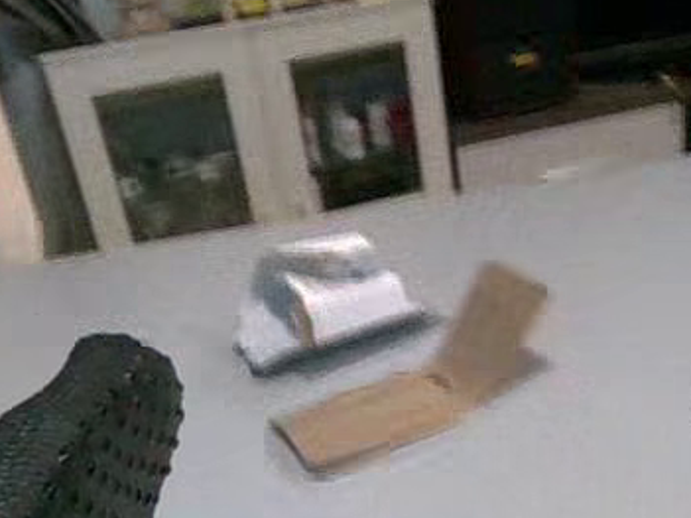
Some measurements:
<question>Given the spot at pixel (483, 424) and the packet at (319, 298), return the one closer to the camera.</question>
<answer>The spot at pixel (483, 424).</answer>
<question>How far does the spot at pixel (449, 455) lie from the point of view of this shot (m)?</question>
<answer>About 0.346m.</answer>
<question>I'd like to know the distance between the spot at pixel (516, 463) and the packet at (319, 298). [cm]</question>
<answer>About 14.4cm.</answer>
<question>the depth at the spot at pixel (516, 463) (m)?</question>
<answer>About 0.331m.</answer>
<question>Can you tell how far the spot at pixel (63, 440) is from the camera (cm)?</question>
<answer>About 7.3cm.</answer>
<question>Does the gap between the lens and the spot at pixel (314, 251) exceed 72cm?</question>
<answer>No.</answer>
